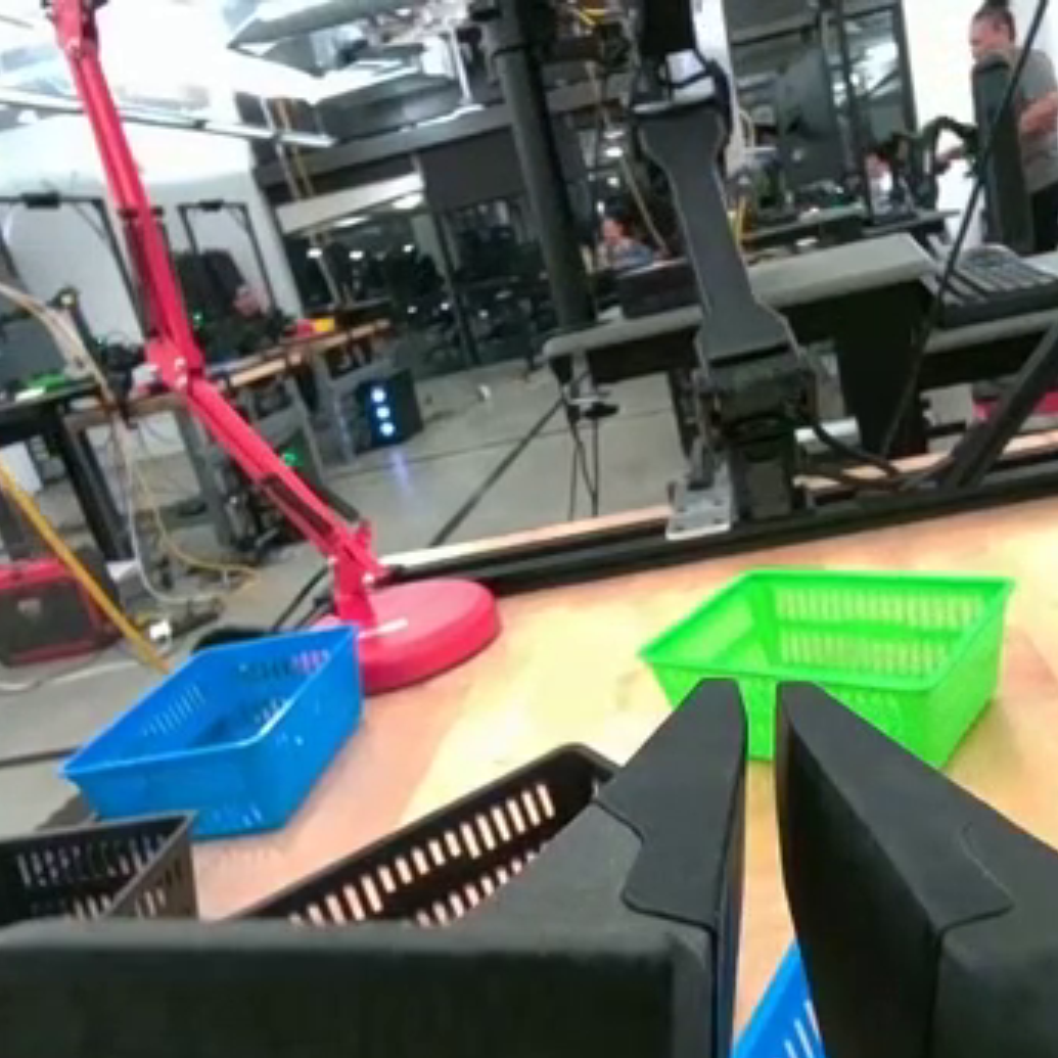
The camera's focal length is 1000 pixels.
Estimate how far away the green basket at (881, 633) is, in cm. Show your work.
Physical span ≈ 16.4 cm
Edges: (645, 659), (997, 672)
Span in pixels = sqrt((997 - 645)^2 + (672 - 659)^2) = 352 px
Distance = focal length * physical span / span in pixels = 1000 * 16.4 / 352 = 46.6 cm
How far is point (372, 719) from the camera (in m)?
0.62
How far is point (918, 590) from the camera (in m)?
0.49
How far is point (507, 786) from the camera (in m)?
0.40
